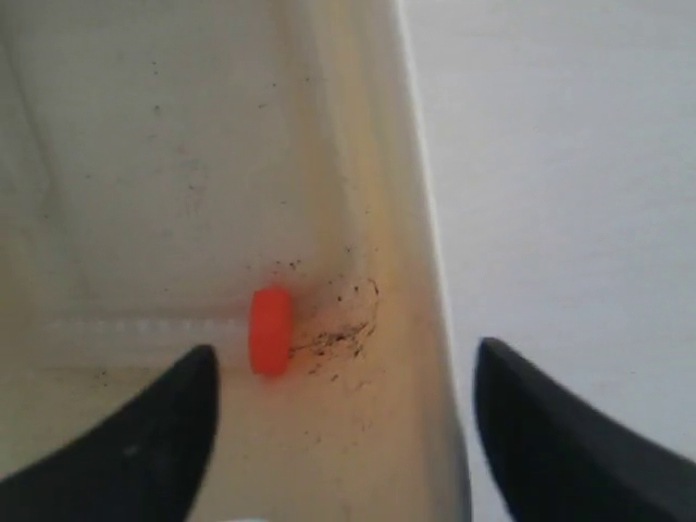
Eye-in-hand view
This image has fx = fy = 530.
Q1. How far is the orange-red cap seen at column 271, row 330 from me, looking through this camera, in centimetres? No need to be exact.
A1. Roughly 22 centimetres

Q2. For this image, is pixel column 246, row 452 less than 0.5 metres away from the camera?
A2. Yes

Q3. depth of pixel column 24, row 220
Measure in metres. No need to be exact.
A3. Roughly 0.22 metres

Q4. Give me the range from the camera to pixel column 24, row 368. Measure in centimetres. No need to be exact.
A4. Roughly 24 centimetres

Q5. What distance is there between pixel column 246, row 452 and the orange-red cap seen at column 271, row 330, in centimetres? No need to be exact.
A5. Roughly 6 centimetres

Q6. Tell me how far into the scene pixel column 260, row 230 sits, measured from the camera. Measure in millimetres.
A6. Roughly 218 millimetres

